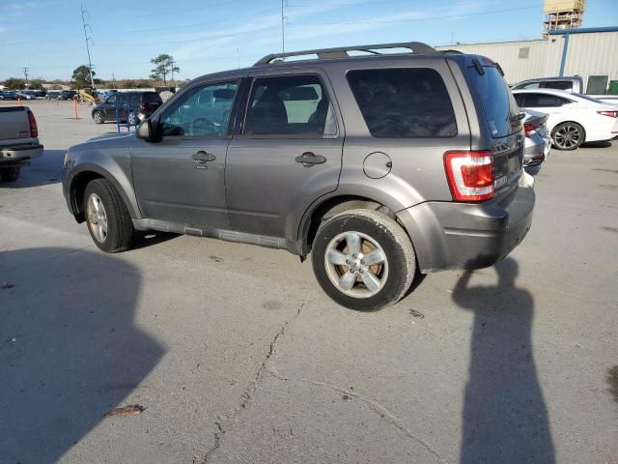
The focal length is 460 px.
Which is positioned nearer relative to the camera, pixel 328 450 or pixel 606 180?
pixel 328 450

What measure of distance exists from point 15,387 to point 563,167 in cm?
1026

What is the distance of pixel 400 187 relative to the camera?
3234 mm

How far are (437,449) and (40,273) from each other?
4.07 m

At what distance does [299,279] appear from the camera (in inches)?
168

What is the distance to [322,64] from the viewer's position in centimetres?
364

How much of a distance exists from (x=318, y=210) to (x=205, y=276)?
4.52 feet

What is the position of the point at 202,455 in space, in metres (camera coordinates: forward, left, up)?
(2.24, 0.52, -1.08)

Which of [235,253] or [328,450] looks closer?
[328,450]

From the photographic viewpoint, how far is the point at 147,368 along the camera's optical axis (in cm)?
295

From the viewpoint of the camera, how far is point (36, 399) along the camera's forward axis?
8.75 feet

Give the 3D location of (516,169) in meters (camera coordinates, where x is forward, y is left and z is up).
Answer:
(3.69, -1.65, 0.50)

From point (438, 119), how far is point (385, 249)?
0.98 m

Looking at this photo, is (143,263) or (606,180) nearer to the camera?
(143,263)

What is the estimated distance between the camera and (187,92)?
4.34 meters

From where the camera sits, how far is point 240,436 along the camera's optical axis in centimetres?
236

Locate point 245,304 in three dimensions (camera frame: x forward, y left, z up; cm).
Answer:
(383, 52, -60)

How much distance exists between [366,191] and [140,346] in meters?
1.93

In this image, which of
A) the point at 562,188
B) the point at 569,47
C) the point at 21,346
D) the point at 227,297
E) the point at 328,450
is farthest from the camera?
the point at 569,47

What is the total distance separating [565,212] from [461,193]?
414cm

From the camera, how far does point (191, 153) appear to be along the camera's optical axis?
419cm

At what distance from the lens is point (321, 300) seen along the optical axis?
3867mm

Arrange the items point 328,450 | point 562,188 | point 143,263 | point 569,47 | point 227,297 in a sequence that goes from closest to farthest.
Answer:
point 328,450, point 227,297, point 143,263, point 562,188, point 569,47
